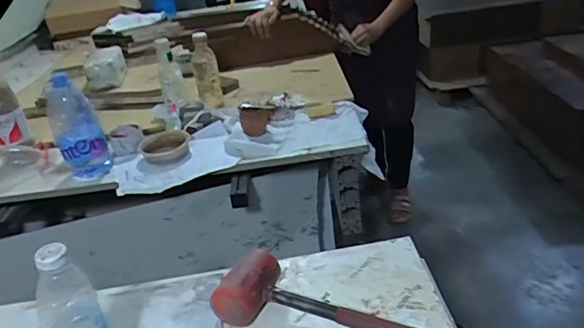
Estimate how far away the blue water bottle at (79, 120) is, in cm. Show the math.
Endpoints: (52, 75), (98, 178)
True size ~ 26.1 cm
Size in the image = sqrt((98 - 52)**2 + (178 - 75)**2) = 113 px
Focal length ~ 470 px
Depth = focal length * true size / size in the image = 470 * 26.1 / 113 = 108.6 cm
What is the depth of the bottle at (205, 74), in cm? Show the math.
Endpoints: (198, 31), (214, 108)
True size ~ 22.1 cm
Size in the image = sqrt((214 - 198)**2 + (108 - 31)**2) = 79 px
Depth = focal length * true size / size in the image = 470 * 22.1 / 79 = 131.5 cm
